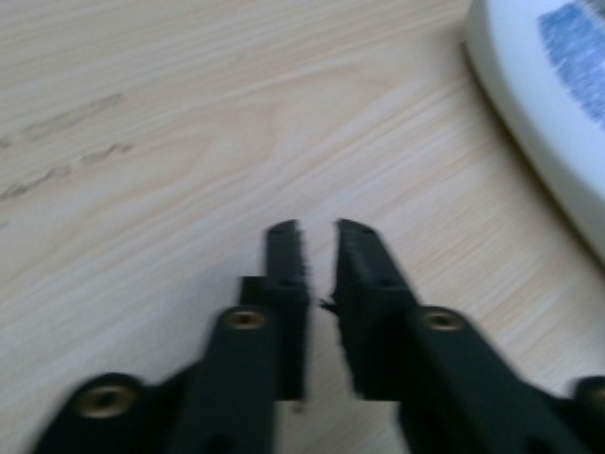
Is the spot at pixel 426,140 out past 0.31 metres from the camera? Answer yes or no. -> No
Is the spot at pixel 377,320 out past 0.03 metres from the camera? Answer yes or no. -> Yes
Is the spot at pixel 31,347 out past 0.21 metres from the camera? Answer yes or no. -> No
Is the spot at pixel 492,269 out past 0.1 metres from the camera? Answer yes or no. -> Yes
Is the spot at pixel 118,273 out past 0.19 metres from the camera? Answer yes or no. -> No
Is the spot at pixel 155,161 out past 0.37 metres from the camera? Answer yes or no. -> No
